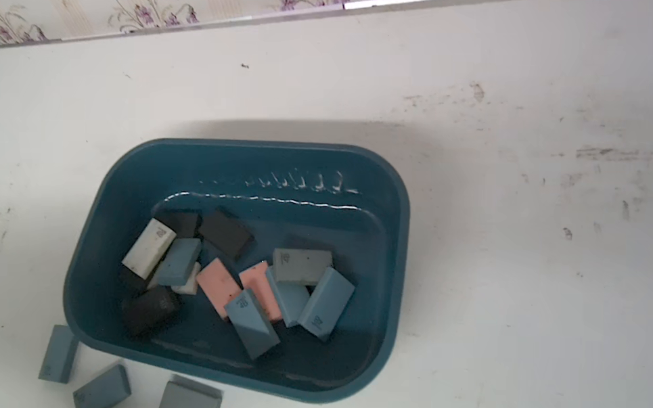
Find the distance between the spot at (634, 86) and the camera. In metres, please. Close to 0.399 metres.
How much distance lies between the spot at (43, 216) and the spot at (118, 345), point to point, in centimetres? roughly 22.2 centimetres
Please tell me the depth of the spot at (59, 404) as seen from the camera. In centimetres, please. It's about 34.2 centimetres away.
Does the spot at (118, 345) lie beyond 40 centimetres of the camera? no
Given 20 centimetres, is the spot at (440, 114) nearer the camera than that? no
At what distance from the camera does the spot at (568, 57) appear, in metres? Roughly 0.420 metres.
